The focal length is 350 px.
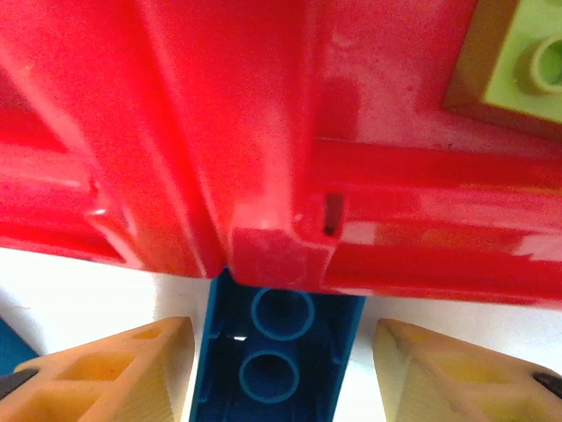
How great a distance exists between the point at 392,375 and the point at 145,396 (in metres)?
0.054

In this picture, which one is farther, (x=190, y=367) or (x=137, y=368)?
(x=190, y=367)

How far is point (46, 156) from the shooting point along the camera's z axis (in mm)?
46

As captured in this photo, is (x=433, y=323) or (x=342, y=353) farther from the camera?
(x=433, y=323)

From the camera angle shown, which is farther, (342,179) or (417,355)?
(417,355)

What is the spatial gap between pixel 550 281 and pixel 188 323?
7.7 centimetres

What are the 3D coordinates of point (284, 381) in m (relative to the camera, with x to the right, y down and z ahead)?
(0.001, 0.040, 0.080)

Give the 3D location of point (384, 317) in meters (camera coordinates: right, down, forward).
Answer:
(0.028, 0.028, 0.090)

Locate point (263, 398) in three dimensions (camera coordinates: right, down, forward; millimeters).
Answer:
(-3, 41, 76)

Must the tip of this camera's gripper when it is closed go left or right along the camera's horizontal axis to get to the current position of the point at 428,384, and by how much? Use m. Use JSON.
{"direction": "right", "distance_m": 0.026}

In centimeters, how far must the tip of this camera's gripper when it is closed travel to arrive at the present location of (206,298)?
2.4

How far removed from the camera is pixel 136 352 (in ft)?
0.233

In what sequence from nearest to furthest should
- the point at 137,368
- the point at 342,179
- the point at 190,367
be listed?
the point at 342,179 → the point at 137,368 → the point at 190,367

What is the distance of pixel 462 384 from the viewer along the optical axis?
60 mm

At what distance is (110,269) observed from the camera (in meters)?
0.096

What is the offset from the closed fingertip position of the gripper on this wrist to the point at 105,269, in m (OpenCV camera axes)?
(-0.050, -0.017, 0.002)

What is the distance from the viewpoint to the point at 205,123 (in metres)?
0.037

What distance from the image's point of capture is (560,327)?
0.095 meters

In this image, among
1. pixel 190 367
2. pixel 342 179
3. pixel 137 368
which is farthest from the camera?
pixel 190 367

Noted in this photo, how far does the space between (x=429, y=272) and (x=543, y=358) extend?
0.076 metres

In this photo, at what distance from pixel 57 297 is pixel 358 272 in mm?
91

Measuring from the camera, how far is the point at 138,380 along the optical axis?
0.202 ft

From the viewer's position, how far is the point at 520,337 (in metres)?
0.096

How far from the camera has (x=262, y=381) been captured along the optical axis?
3.16 inches

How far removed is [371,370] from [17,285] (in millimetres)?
106
